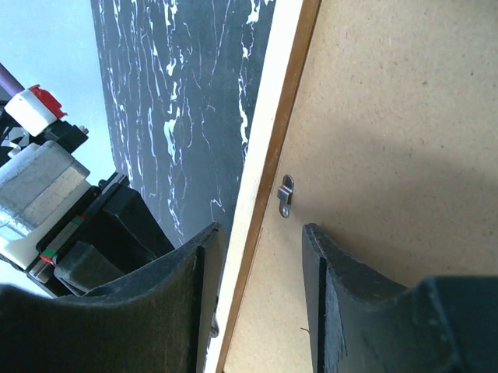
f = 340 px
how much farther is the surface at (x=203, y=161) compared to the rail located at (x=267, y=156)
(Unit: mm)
That's about 96 mm.
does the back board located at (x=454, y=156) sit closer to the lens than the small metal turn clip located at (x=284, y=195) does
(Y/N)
Y
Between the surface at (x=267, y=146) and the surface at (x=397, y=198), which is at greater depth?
It's the surface at (x=267, y=146).
